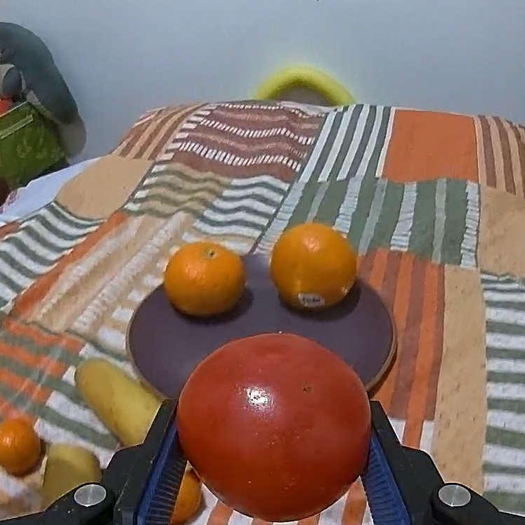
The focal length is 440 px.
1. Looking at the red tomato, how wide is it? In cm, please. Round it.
5 cm.
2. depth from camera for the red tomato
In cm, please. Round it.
9 cm.
